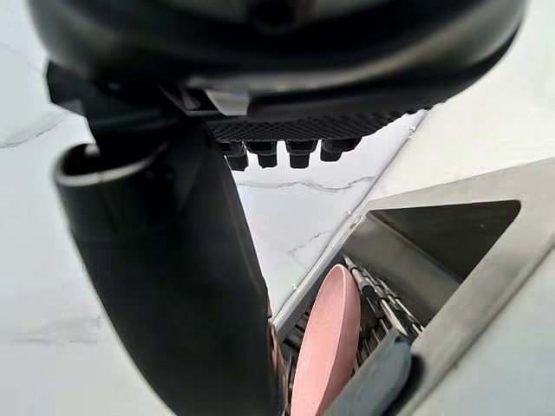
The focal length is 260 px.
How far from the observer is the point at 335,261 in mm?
405

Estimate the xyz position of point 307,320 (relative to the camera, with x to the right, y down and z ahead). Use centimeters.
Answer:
(4.2, 16.7, 40.8)

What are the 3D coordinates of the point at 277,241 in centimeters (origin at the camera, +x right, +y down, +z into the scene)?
(-0.6, 6.4, 58.7)

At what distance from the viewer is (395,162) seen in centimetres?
54.3

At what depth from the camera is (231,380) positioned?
6.5 cm

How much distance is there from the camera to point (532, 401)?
0.06m

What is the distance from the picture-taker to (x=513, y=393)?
6.7 centimetres

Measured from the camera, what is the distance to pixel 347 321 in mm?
241

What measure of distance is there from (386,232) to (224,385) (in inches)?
14.83

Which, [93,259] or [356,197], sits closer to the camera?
[93,259]

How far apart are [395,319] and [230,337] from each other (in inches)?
7.02

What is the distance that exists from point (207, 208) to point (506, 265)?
0.355ft

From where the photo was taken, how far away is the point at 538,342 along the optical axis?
70 mm

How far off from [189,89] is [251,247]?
0.131ft

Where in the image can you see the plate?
[330,339]

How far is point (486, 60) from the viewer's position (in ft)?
0.17

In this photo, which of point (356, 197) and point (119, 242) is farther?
point (356, 197)

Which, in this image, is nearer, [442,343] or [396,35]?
[396,35]
